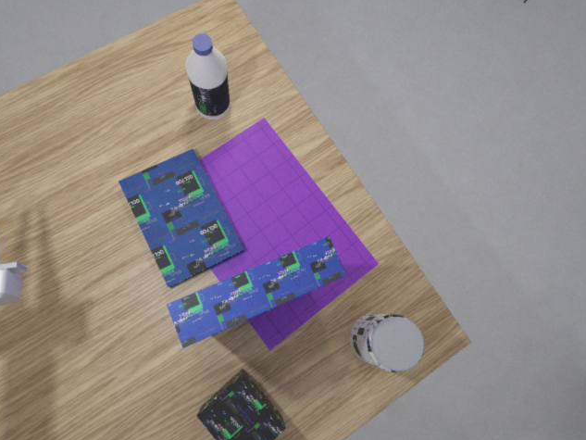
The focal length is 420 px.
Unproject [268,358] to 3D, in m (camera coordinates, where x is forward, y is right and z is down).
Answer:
(0.736, -0.042, 0.241)

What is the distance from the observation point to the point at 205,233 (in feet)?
2.467

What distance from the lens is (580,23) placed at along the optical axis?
2.096 metres

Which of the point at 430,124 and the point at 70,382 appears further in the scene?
the point at 430,124

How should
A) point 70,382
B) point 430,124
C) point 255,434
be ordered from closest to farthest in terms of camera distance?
point 255,434, point 70,382, point 430,124

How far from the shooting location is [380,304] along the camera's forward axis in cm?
77.6

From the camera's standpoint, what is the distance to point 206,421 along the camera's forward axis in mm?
634

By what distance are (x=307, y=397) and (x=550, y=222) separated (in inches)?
62.96

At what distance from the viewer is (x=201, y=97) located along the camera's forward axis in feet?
2.430

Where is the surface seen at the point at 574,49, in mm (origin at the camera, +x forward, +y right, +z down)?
(2059, 1372, -831)

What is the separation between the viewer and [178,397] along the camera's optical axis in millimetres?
708

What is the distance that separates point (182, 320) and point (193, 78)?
413 mm

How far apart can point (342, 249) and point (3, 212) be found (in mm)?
613

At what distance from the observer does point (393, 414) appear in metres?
1.613

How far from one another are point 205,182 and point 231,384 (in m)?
0.353

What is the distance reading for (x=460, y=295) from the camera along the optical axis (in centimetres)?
173.8

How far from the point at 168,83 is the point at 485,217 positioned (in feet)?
4.887

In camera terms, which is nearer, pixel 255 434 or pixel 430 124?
pixel 255 434

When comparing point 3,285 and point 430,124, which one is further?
point 430,124

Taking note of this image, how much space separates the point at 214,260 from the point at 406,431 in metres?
1.267

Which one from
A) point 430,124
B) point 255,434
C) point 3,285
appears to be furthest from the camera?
point 430,124

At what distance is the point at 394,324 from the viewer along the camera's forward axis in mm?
629

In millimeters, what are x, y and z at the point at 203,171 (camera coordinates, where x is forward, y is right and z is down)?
(776, -165, -89)
